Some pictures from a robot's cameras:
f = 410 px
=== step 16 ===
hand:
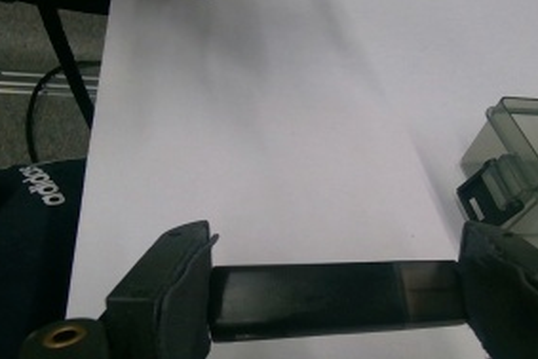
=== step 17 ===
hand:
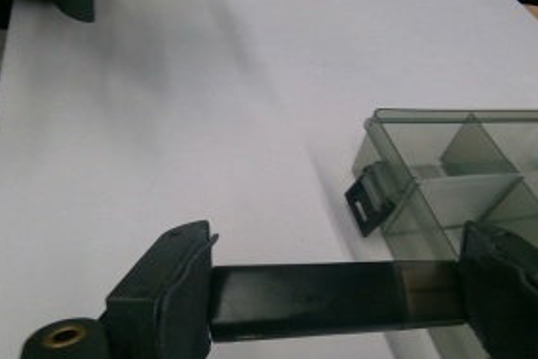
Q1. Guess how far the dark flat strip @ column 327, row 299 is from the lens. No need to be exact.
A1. around 8 cm

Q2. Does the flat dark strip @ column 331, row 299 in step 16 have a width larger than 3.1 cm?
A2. no

